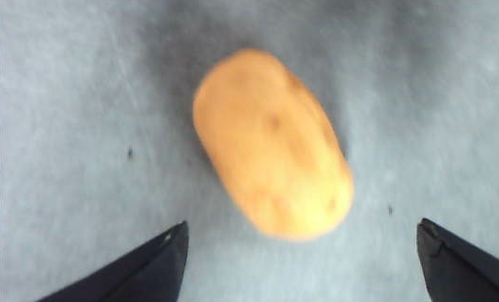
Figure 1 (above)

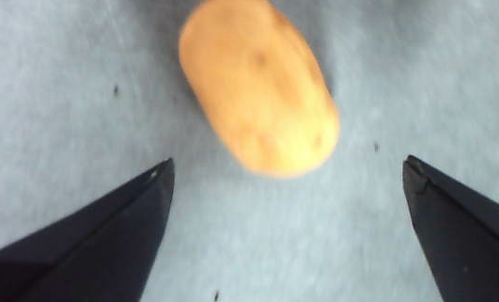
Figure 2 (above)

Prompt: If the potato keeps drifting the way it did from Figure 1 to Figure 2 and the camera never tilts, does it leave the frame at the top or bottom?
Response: top

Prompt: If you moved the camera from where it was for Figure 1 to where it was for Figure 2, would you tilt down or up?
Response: down

